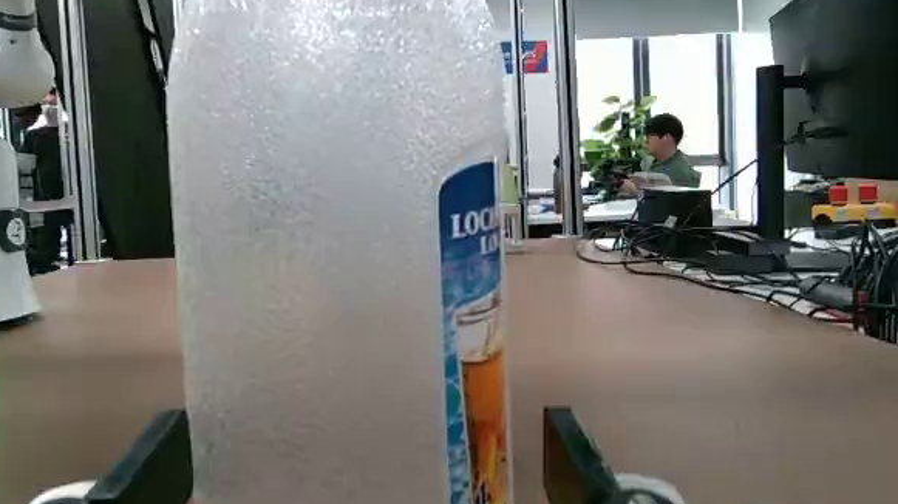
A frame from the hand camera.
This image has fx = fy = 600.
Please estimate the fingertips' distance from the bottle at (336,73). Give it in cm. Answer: 8.7 cm.
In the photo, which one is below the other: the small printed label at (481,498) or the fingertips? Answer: The small printed label at (481,498).
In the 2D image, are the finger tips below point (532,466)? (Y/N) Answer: N.
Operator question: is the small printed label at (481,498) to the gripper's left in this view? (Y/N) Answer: N.
